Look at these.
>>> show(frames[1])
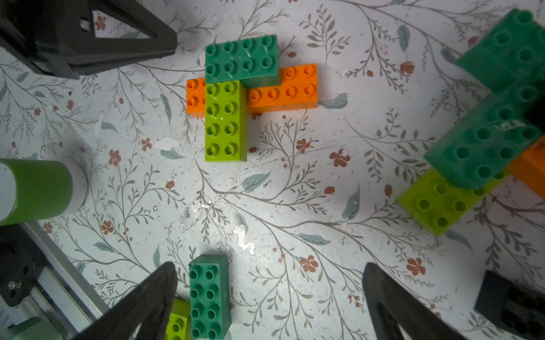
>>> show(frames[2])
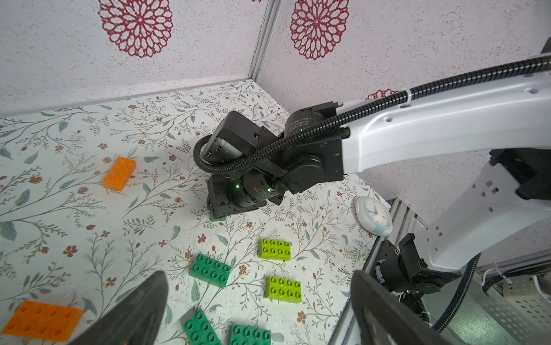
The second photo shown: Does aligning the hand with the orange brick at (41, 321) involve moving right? no
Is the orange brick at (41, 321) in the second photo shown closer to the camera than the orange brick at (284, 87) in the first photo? no
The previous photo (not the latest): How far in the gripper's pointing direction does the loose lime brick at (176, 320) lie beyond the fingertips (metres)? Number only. 0.038
